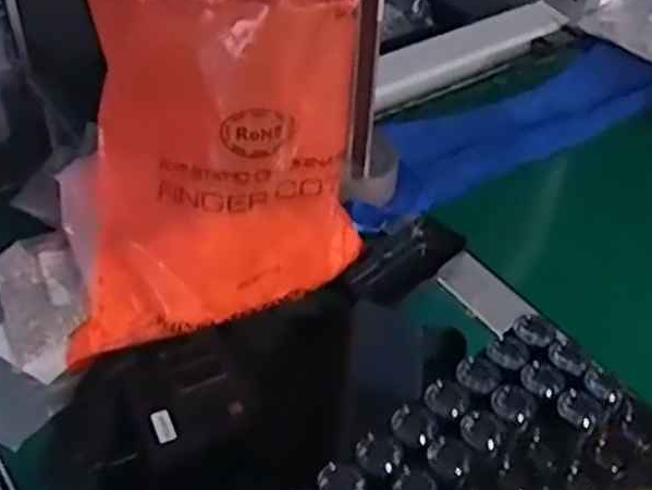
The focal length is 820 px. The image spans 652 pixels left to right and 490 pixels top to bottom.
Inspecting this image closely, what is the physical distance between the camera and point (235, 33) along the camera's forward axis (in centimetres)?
49.0

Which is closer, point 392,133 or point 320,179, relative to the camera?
point 320,179

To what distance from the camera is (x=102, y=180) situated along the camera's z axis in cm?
58.4

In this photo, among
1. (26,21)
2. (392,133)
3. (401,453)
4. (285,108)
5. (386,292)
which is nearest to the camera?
(401,453)

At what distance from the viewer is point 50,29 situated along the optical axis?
1.47 m

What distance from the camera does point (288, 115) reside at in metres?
0.51

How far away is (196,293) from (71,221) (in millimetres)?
99

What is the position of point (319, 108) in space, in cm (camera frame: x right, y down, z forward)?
(-0.4, -8.6, 51.8)

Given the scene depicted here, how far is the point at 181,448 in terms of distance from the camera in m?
0.51

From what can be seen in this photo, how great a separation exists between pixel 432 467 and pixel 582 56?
665 millimetres

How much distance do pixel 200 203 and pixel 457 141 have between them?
0.35 meters

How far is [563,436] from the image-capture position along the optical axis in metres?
0.40

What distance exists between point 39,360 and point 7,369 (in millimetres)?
23

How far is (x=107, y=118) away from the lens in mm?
567

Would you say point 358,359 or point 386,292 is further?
point 386,292

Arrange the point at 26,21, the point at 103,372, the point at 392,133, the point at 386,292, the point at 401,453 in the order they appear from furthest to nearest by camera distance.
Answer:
1. the point at 26,21
2. the point at 392,133
3. the point at 386,292
4. the point at 103,372
5. the point at 401,453

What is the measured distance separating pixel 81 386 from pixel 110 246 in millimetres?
101

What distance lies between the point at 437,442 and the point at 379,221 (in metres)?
0.33

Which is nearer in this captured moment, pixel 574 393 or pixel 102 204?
pixel 574 393

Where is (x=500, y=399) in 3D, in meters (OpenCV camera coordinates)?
(0.087, 0.077, 0.407)

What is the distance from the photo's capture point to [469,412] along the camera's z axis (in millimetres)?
399

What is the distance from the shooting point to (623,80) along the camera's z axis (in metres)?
0.86

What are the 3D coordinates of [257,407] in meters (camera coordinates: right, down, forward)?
(-0.044, 0.105, 0.534)
